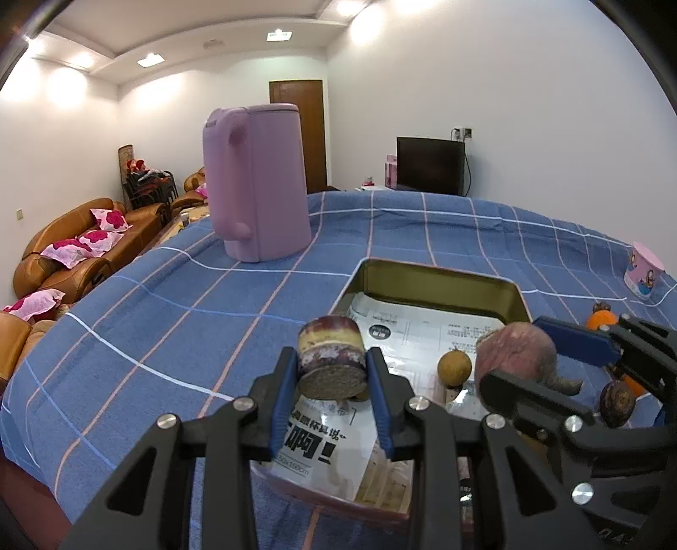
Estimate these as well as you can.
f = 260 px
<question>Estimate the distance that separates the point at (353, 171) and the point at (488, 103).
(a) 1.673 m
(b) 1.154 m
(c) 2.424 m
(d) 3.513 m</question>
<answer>c</answer>
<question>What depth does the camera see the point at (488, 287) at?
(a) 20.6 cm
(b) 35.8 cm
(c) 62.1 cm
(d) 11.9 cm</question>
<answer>a</answer>
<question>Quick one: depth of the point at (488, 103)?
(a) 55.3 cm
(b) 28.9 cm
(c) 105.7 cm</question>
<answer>c</answer>
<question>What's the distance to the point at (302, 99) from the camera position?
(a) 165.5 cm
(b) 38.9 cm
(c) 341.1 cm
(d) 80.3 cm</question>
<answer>c</answer>
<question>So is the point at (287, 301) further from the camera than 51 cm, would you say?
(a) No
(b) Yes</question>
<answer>a</answer>
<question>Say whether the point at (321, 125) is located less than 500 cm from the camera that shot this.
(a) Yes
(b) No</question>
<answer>a</answer>
